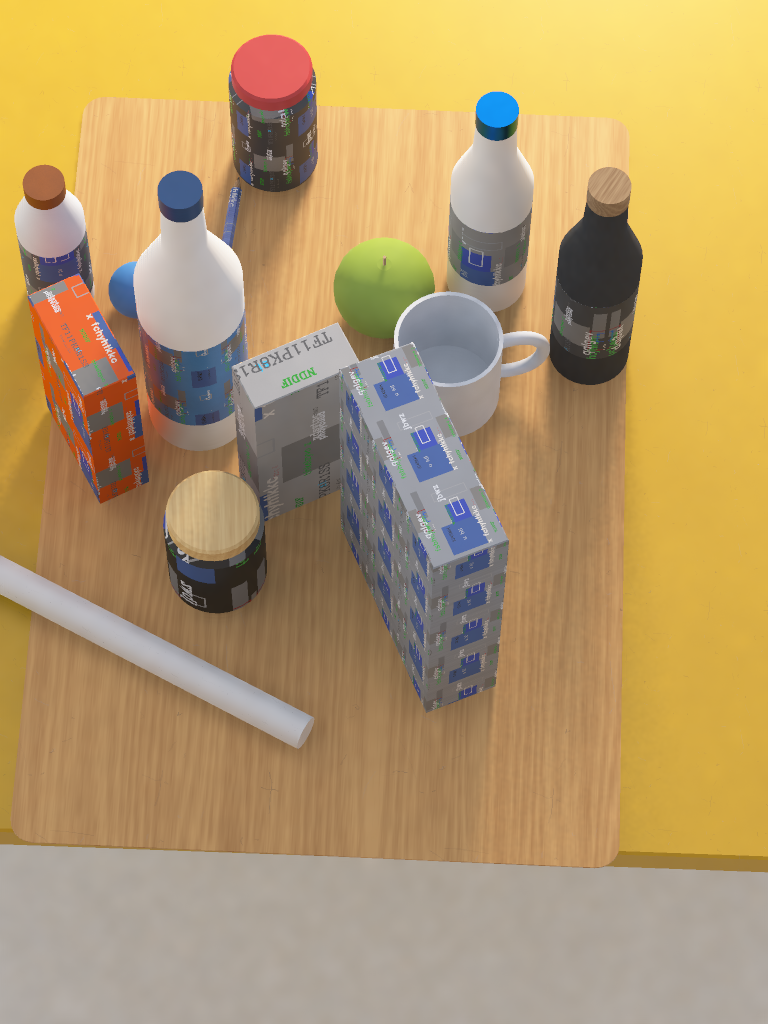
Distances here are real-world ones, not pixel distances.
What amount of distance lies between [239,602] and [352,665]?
93 millimetres

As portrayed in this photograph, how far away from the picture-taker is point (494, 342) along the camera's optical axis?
2.400 m

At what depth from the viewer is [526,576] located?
2.372m

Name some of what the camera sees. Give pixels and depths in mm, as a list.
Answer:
- jar (273, 113): 2417 mm
- box (291, 420): 2271 mm

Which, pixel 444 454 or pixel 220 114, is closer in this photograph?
pixel 444 454

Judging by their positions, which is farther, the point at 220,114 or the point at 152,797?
the point at 220,114

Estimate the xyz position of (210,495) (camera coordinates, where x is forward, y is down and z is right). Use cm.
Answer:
(228.8, -1.2, -12.1)

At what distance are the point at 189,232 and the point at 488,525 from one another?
28.4 cm

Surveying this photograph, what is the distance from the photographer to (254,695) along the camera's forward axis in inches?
90.62

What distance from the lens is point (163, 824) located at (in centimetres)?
228.5

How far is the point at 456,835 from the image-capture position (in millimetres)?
2283

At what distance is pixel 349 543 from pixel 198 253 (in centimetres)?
27.7

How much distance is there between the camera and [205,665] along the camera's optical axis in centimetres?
231.4

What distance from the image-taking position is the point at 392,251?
2414 mm

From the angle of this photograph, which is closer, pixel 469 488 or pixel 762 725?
pixel 469 488

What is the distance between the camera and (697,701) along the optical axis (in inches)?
91.78

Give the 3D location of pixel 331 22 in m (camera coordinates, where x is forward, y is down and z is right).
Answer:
(2.588, -0.387, -0.041)

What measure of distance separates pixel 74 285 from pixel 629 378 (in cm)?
43.4
